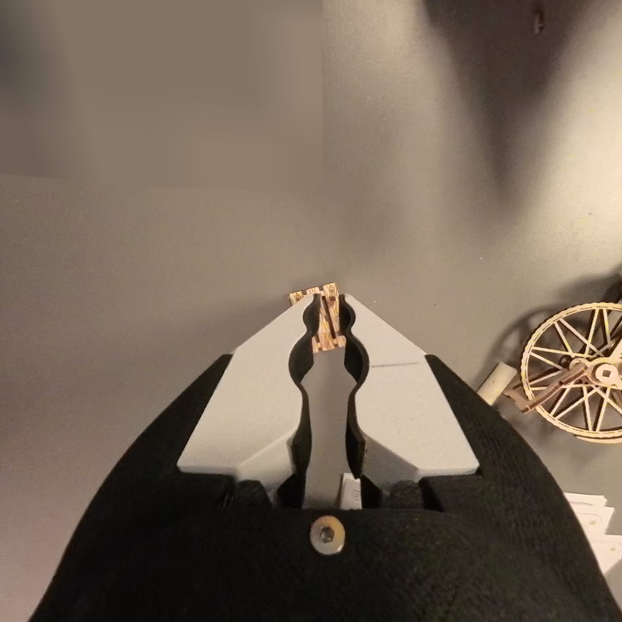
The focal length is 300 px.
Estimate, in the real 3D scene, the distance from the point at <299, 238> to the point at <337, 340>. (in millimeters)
57 millimeters
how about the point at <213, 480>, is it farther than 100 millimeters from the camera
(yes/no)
no
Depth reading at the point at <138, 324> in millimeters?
175 millimeters
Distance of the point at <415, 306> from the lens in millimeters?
159 millimeters
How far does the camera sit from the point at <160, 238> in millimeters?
164 millimeters
